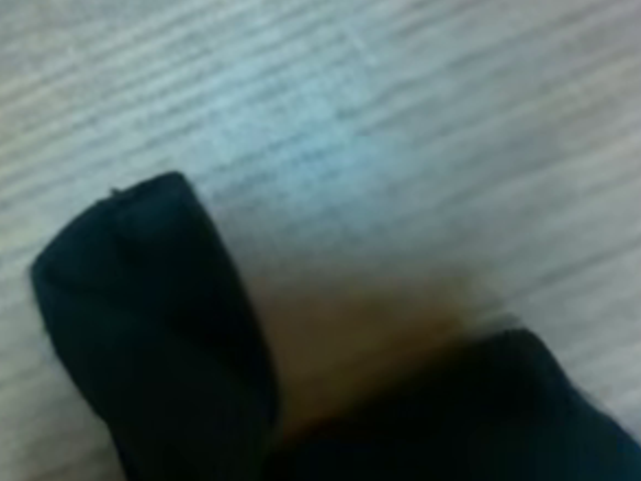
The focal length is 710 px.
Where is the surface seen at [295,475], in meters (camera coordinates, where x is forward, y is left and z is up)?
(0.101, 0.004, -0.033)

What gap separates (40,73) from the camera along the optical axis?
10.5 cm

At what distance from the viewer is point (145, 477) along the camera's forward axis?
0.093 metres

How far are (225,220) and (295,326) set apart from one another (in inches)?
0.72

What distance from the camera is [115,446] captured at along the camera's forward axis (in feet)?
0.325

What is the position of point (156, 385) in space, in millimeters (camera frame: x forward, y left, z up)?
(97, 23, -20)

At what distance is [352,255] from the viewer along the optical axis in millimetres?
104

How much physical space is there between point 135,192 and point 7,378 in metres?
0.034

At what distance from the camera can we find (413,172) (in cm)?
10.6

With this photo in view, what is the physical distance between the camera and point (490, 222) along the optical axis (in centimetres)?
10.5

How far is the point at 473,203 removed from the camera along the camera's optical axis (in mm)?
105

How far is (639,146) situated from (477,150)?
0.86 inches

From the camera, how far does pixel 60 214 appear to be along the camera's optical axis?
0.338 feet

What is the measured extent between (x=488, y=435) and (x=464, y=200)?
33 millimetres

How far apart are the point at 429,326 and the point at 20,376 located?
60 mm

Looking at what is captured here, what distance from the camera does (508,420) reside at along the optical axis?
0.102 meters

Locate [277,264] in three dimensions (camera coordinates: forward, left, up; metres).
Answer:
(0.104, 0.006, -0.004)
